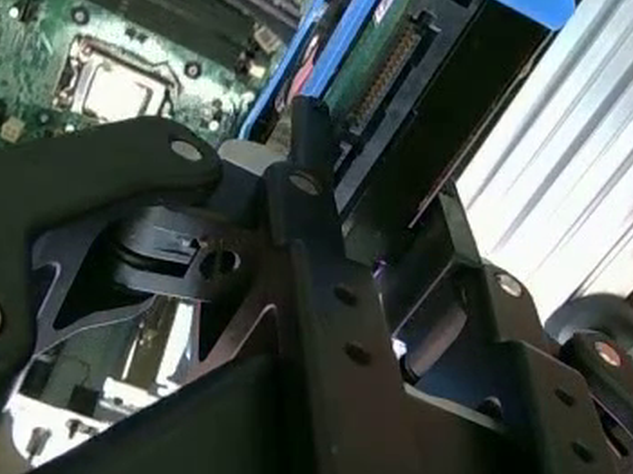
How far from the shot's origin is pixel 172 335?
0.49 meters

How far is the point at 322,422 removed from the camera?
0.237ft

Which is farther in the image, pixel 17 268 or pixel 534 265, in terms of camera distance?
pixel 534 265

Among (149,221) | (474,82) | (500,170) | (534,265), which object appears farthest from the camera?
(534,265)

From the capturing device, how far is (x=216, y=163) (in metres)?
0.11

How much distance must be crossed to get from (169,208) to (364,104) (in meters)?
0.05

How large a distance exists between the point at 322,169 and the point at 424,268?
2.9 centimetres

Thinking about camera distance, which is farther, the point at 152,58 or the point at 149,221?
the point at 152,58

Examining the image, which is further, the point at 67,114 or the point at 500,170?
the point at 500,170

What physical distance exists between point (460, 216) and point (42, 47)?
37.7cm

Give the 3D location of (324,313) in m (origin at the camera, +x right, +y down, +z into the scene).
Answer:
(0.001, 0.009, 0.087)

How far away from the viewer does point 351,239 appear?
146 mm

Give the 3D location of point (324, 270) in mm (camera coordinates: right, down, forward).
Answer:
(1, 4, 96)

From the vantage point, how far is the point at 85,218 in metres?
0.09

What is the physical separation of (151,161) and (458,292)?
5.7 centimetres

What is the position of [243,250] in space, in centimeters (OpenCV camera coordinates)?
(-1.1, 0.2, 11.1)

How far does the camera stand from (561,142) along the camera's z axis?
48.8cm

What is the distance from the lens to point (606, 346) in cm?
12.2

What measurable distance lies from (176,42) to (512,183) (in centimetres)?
24.9

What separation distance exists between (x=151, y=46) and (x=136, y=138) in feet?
1.16

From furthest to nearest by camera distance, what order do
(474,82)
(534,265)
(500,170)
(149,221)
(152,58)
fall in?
(534,265) → (500,170) → (152,58) → (474,82) → (149,221)

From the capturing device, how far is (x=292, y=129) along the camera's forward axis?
0.14 m

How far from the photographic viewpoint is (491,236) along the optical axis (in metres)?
0.53
